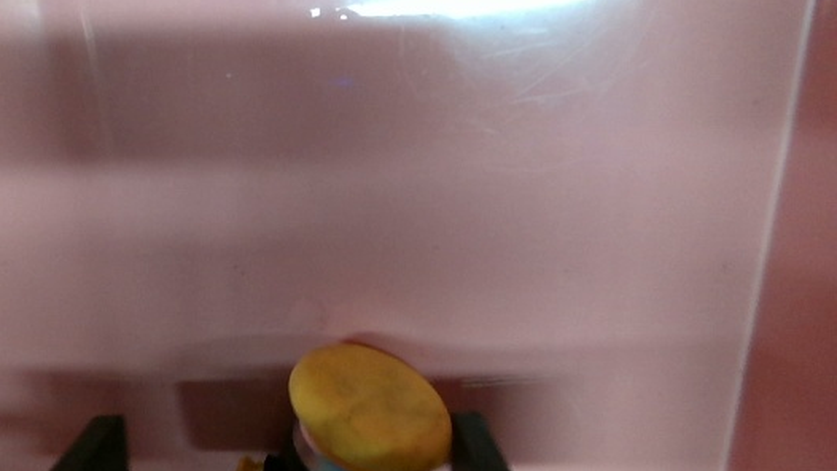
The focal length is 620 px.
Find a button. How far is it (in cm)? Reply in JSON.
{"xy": [368, 412], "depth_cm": 14.3}
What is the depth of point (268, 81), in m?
0.137
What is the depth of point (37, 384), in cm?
16.3
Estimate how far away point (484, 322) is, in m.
0.149
